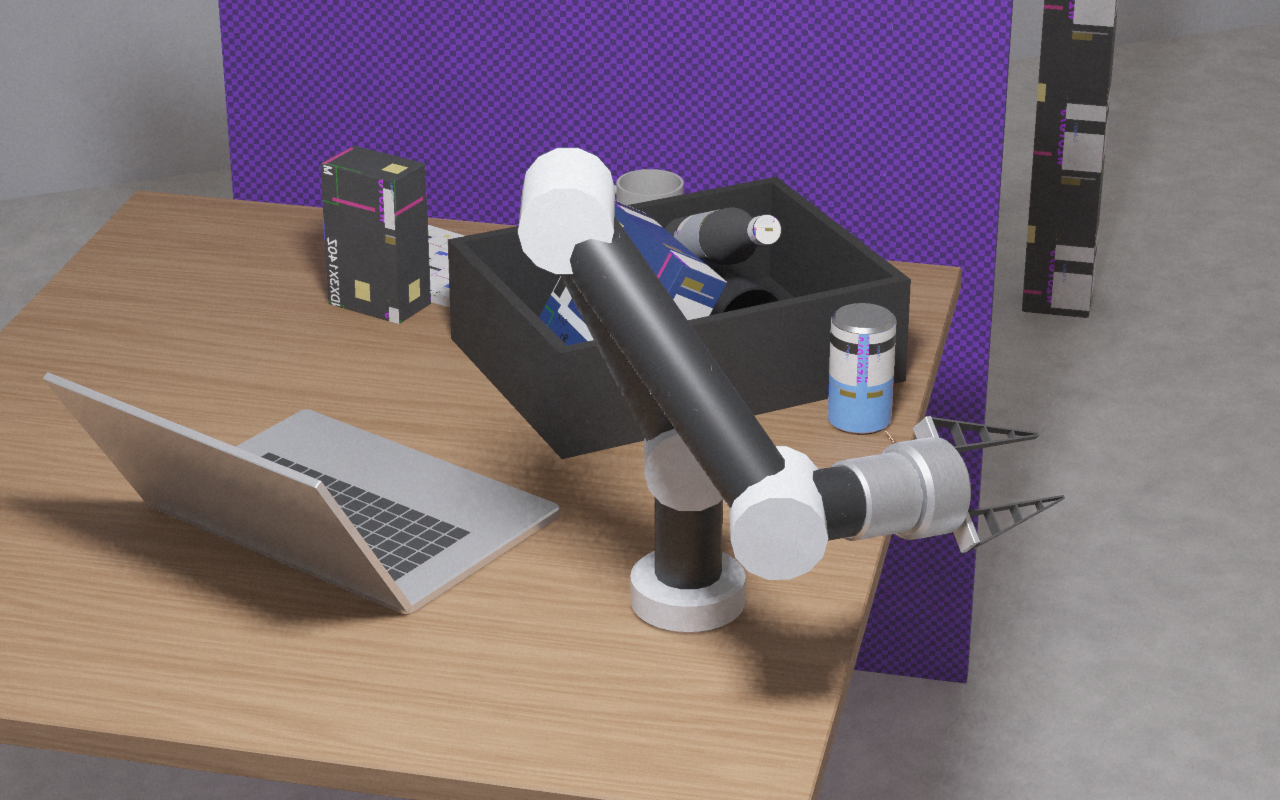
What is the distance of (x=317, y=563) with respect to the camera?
8.287ft

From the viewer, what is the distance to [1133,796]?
11.801ft

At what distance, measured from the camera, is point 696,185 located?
3.57 m

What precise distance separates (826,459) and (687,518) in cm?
35.5

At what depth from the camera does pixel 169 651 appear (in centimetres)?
245.1

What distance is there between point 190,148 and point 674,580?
3139mm

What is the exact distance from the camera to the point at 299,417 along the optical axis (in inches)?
110.92

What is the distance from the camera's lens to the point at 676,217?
3.05m

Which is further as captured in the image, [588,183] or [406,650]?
[406,650]

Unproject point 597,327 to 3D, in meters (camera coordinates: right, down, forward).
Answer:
(-0.037, -0.062, 2.361)

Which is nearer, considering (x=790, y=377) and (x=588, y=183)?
(x=588, y=183)

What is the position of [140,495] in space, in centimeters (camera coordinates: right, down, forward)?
(-48.6, 9.3, 266.7)

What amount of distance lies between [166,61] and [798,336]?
2.77 meters

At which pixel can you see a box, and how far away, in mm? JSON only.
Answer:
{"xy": [376, 233], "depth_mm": 2997}

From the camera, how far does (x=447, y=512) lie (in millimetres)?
2646

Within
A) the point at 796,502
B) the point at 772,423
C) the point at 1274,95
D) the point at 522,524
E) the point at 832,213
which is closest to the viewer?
the point at 796,502

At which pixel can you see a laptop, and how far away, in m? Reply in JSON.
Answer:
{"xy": [294, 513], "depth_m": 2.434}

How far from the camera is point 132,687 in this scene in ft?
7.88

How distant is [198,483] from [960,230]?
1.32 m
